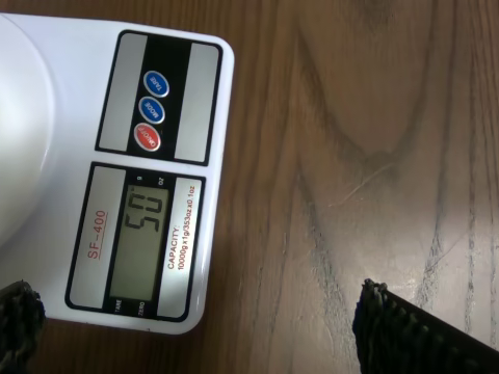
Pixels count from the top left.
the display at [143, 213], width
20 millimeters
